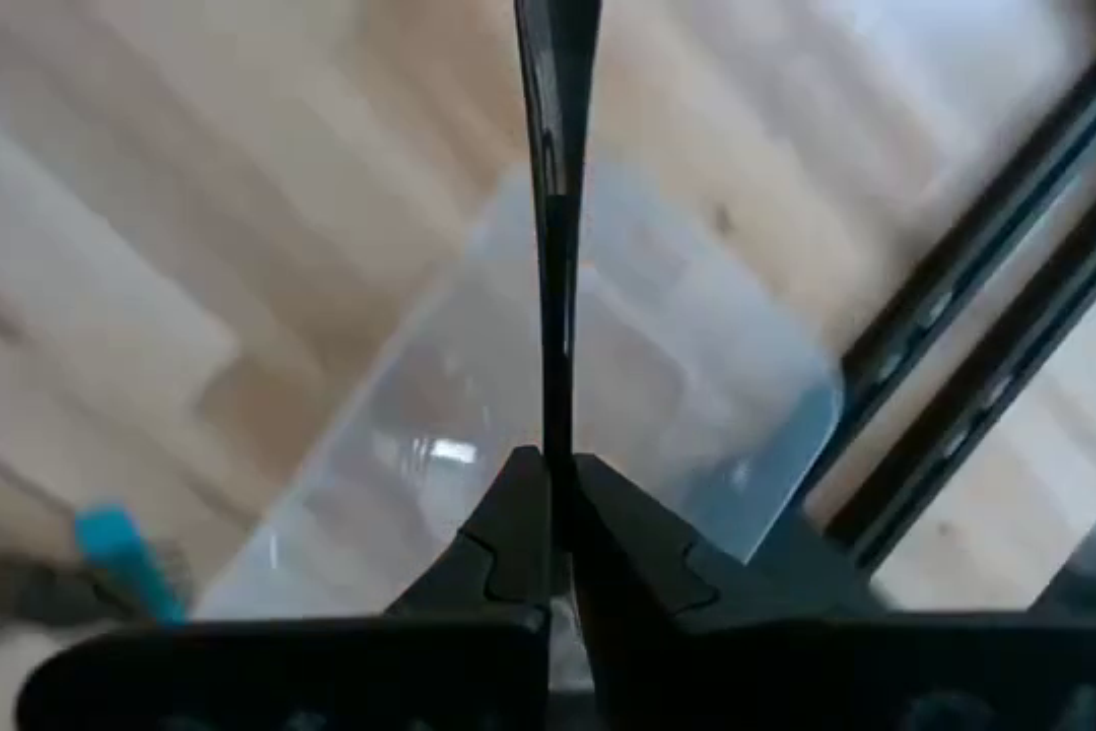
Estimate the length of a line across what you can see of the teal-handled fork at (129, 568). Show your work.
Physical size ≈ 2.2 cm
Edges: (106, 585), (154, 551)
Size in pixels = √((154 - 106)² + (585 - 551)²) = 59 px
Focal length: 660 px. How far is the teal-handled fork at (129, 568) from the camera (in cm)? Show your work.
Depth = focal length · physical size / size in pixels = 660 · 2.2 / 59 = 24.6 cm
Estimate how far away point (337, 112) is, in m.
0.258
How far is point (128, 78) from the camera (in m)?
0.241
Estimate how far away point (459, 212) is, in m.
0.271
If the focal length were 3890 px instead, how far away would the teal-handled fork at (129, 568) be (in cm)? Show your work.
Depth = focal length · physical size / size in pixels = 3890 · 2.2 / 59 = 145.1 cm
